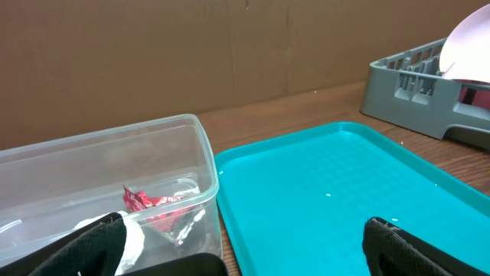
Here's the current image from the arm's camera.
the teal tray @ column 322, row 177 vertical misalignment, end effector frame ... 14 centimeters down
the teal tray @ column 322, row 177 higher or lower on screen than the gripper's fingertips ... higher
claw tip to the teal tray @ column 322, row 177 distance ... 30 centimeters
